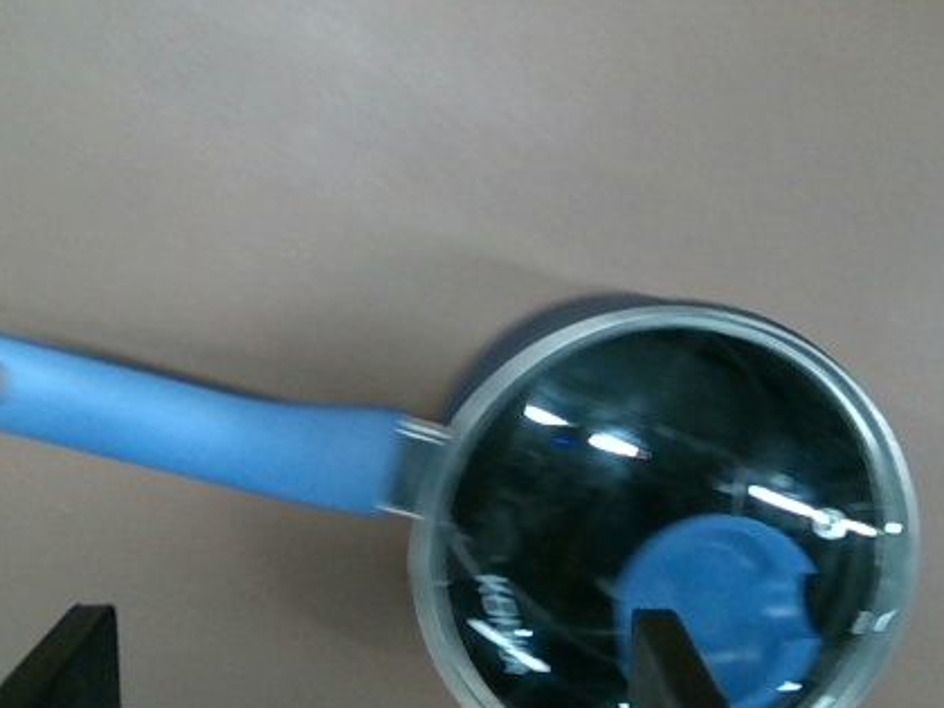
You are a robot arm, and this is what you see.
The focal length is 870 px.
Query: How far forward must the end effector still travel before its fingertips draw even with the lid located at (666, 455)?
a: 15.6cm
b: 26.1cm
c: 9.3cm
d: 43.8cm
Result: a: 15.6cm
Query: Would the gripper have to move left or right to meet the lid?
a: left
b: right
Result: b: right
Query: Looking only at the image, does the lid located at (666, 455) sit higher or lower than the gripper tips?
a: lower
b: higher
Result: b: higher
